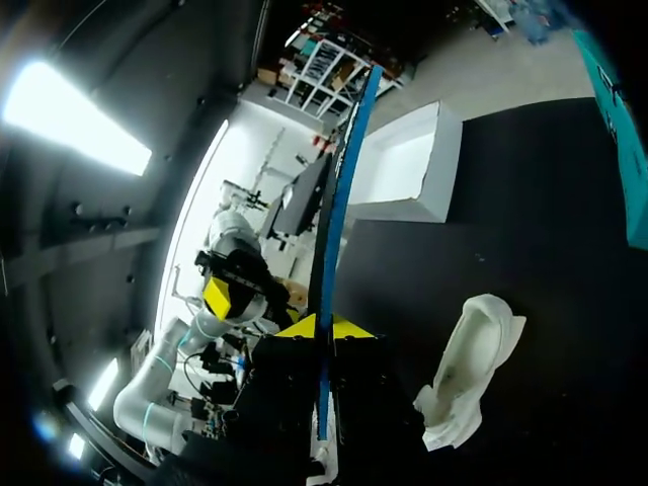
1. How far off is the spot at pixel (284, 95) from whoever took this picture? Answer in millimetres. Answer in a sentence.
From the lens, the spot at pixel (284, 95) is about 4103 mm away.
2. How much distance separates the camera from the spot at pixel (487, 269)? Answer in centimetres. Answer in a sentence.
From where the picture was taken, the spot at pixel (487, 269) is about 28.4 cm away.
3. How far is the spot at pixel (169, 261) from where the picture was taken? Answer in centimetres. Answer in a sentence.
The spot at pixel (169, 261) lies at roughly 379.8 cm from the camera.
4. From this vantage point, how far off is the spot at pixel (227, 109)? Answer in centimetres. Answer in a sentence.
Relative to the camera, the spot at pixel (227, 109) sits at a depth of 382.2 cm.
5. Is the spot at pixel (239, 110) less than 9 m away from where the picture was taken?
yes
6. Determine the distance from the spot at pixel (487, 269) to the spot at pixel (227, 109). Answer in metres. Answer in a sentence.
Measured in 3D, the distance from the spot at pixel (487, 269) to the spot at pixel (227, 109) is 5.238 m.
